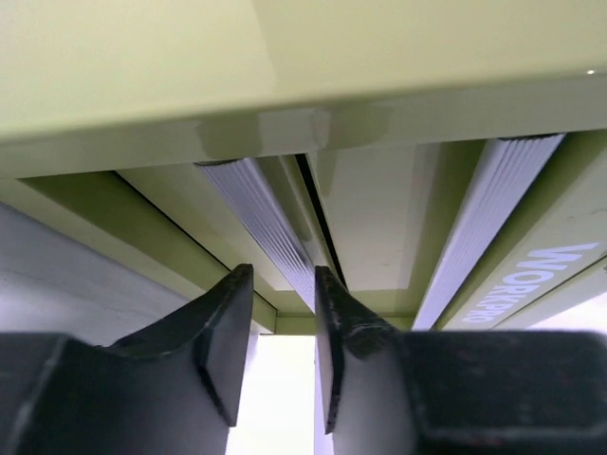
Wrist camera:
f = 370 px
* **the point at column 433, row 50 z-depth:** 0.059 meters
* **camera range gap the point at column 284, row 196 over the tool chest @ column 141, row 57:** 0.033 meters
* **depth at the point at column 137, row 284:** 0.164 meters
